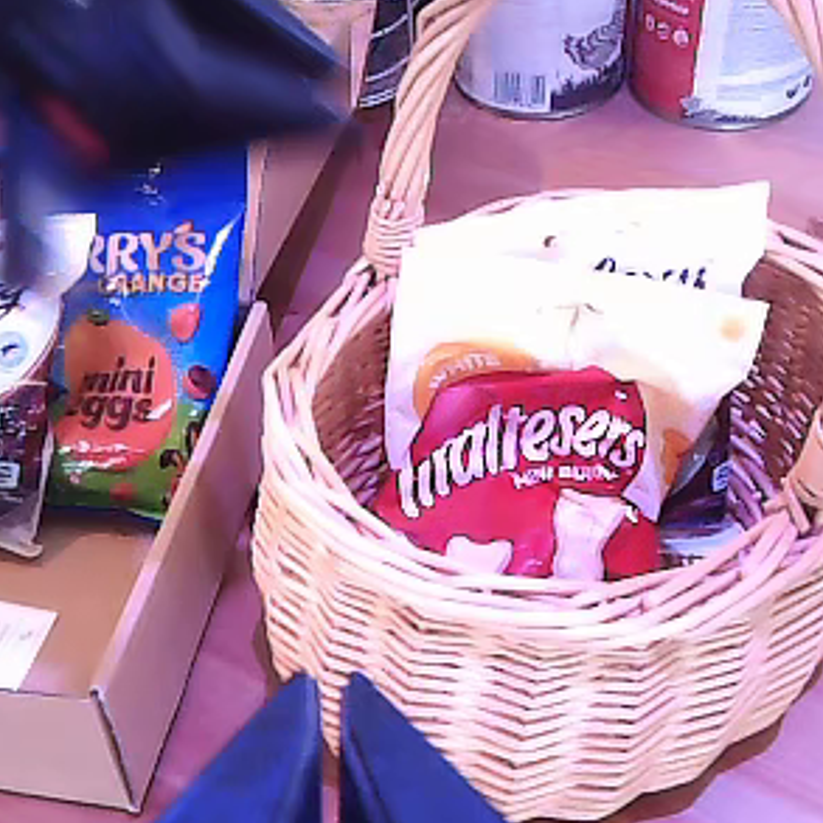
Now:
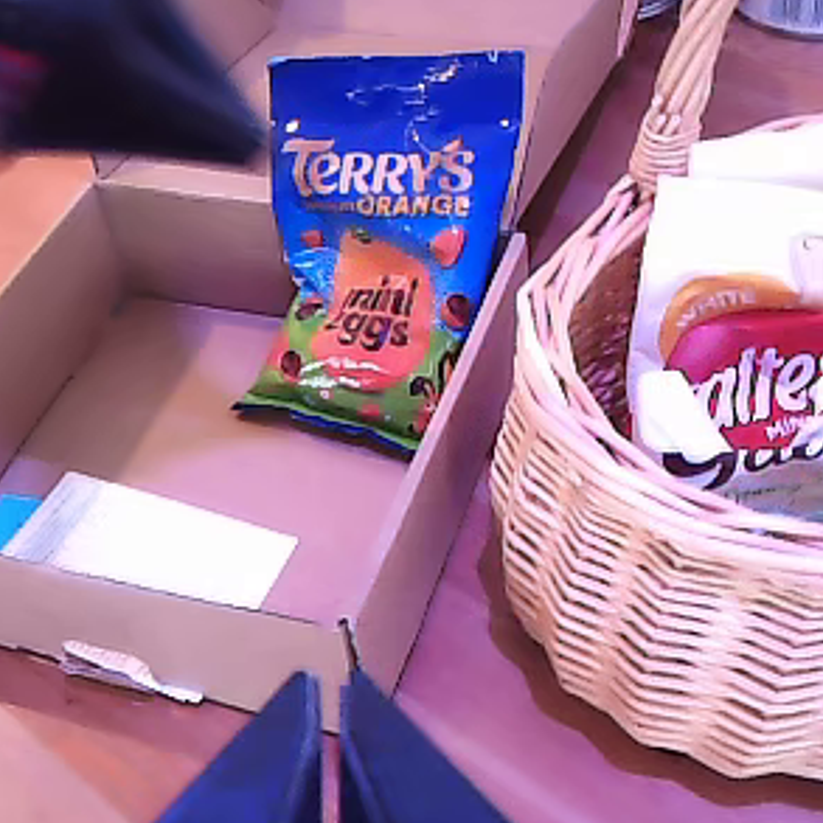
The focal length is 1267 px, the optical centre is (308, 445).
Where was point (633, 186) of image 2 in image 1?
[368, 268]
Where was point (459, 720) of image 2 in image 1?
hidden
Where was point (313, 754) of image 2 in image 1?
on the gripper
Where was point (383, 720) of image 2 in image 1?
on the gripper
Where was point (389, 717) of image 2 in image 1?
on the gripper
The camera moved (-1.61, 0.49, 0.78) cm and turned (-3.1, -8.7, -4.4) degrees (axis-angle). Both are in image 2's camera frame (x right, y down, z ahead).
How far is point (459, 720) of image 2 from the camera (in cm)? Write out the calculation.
In image 1: hidden, so can't triangulate
Depth ≈ 43.3 cm
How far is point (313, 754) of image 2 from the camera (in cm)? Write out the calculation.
In image 1: it moves with the camera, so can't triangulate
Depth ≈ 11.3 cm
